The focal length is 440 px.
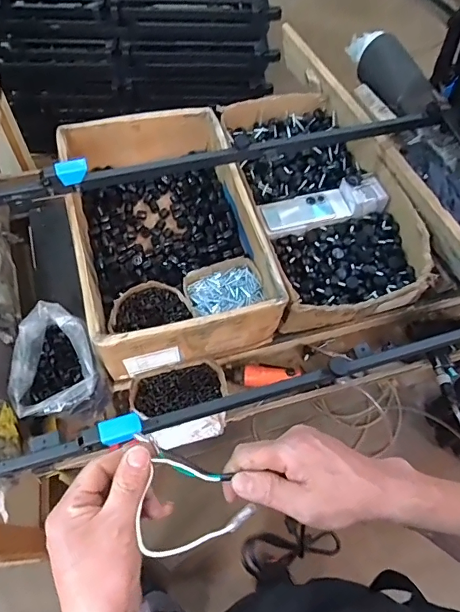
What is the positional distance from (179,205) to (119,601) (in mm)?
862

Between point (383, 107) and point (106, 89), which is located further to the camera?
point (106, 89)

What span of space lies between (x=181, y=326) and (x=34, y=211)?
56.6 centimetres

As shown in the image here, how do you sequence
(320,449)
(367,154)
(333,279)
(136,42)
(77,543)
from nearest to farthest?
(77,543) < (320,449) < (333,279) < (367,154) < (136,42)

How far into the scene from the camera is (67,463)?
2.677 ft

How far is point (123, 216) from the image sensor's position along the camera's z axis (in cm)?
103.6

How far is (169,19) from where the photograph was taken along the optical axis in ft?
4.898

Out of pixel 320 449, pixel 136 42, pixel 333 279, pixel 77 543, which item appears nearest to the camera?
pixel 77 543

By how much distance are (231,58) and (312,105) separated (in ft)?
2.040

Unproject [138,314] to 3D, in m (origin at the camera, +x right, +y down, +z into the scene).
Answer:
(-0.179, 0.016, 0.870)

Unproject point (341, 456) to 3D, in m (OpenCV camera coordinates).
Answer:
(0.097, 0.131, 0.386)

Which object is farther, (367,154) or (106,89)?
(106,89)

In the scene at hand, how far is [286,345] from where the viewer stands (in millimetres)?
951

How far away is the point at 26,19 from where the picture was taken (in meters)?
1.525

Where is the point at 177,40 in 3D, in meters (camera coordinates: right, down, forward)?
(-0.184, -0.928, 1.549)

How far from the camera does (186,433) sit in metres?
0.796

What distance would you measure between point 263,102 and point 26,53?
1072 mm

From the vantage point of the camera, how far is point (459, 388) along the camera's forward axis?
1340 mm

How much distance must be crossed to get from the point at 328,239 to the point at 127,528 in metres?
0.781

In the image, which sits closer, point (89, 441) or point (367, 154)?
point (89, 441)

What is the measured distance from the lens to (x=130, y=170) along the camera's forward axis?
3.513 feet

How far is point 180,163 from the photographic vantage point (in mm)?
1102

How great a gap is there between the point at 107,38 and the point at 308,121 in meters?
0.793
